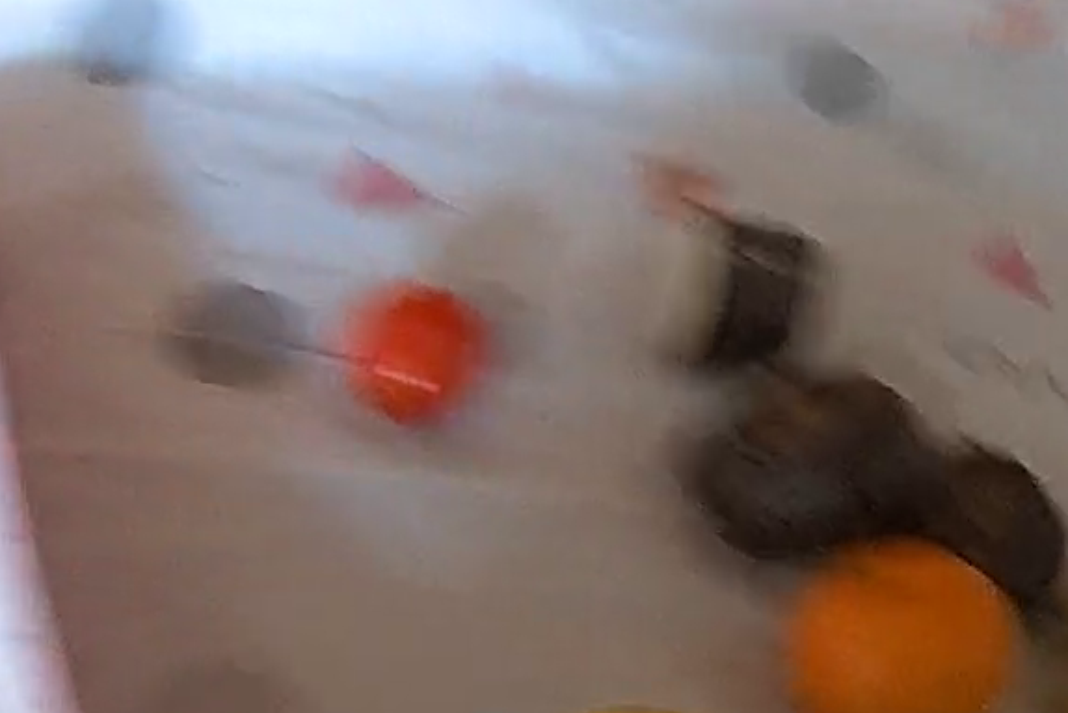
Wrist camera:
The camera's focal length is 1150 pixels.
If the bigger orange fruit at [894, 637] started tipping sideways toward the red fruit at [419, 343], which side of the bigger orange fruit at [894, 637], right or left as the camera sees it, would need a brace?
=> Left.
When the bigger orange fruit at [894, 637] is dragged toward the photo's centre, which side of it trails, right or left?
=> Right.
